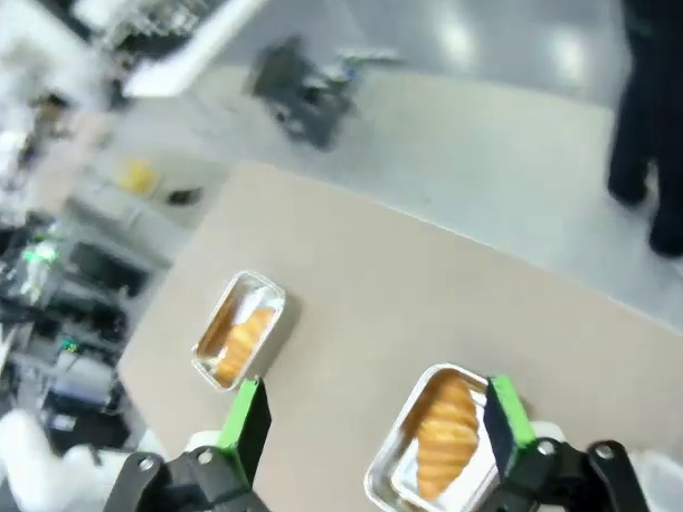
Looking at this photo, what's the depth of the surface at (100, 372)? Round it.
2.08 metres.
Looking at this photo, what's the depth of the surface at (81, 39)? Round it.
3.93 metres.
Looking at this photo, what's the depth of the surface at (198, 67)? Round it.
1.33 metres.
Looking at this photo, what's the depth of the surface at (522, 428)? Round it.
0.11 metres.
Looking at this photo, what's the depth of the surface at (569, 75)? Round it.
1.58 metres.
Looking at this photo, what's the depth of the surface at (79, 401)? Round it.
2.01 metres.
